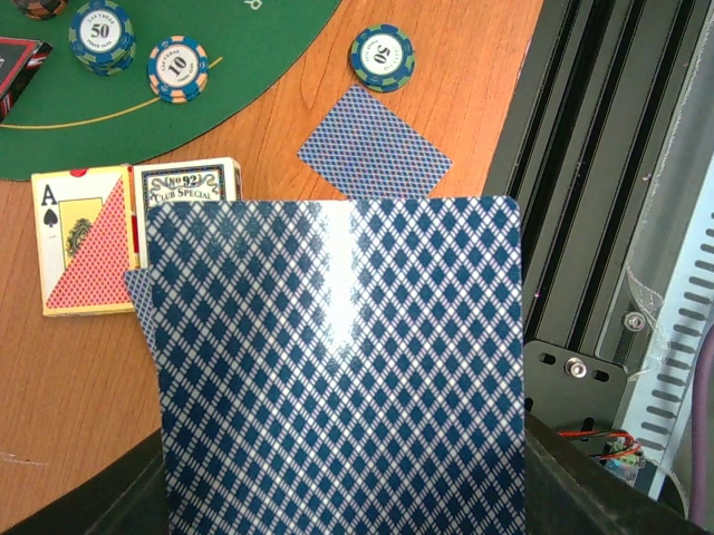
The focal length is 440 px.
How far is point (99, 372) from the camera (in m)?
0.29
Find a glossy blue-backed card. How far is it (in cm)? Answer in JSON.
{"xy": [339, 368], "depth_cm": 6.9}
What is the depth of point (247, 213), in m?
0.07
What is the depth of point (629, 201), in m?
0.28
